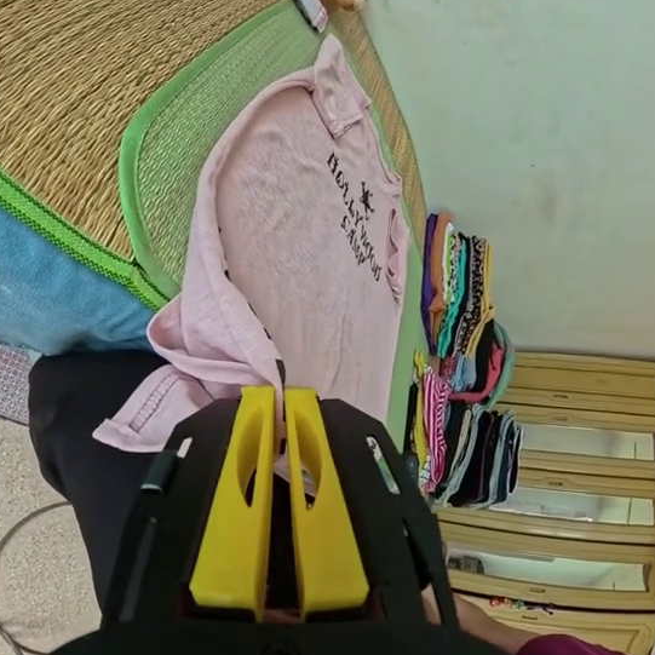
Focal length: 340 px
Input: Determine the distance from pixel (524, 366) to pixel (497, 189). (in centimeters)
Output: 155.0 centimeters
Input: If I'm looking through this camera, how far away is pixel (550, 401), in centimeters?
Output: 223.5 centimeters
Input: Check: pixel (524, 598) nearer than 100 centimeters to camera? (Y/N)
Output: N
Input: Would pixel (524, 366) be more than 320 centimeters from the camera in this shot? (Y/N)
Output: N
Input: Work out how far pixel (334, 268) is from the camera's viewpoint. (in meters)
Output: 0.627 meters
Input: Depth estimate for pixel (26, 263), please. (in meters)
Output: 0.185 meters
